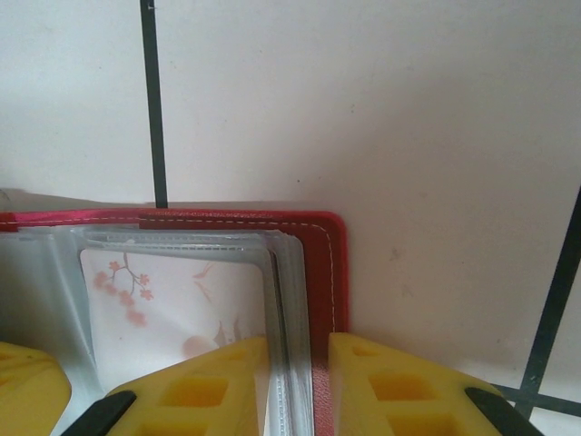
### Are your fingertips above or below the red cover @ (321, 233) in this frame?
below

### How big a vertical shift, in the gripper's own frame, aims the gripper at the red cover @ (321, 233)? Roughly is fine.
3 centimetres up

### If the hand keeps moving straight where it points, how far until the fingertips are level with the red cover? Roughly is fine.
1 centimetre

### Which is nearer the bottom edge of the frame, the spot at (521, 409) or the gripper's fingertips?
the spot at (521, 409)

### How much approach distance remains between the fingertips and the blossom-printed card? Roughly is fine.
1 centimetre

